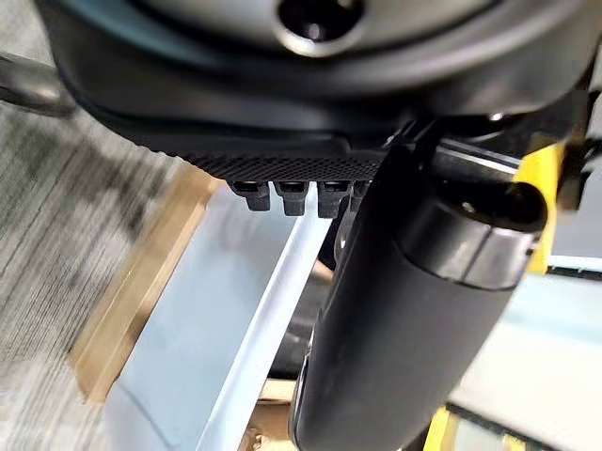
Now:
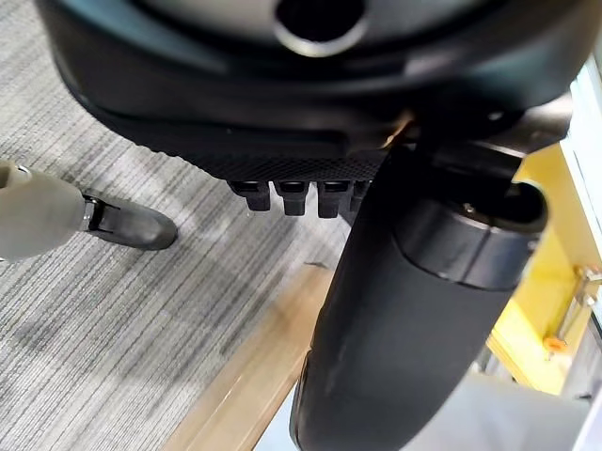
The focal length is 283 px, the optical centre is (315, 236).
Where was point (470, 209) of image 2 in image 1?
on the gripper
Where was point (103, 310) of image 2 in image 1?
out of view
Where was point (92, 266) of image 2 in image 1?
out of view
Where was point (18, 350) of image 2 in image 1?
out of view
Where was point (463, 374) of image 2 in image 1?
on the gripper
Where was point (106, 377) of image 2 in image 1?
out of view
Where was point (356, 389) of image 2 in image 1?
on the gripper
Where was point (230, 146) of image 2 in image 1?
on the gripper
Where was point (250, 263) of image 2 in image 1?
hidden
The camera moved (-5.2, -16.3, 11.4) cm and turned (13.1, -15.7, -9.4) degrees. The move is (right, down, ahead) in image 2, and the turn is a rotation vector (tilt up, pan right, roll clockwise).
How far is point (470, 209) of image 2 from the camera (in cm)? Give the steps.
Same point in image 1: it moves with the camera, so can't triangulate
Depth ~ 5.4 cm
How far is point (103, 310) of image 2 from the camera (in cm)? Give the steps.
Same point in image 1: out of view, so can't triangulate
Depth ~ 45.4 cm
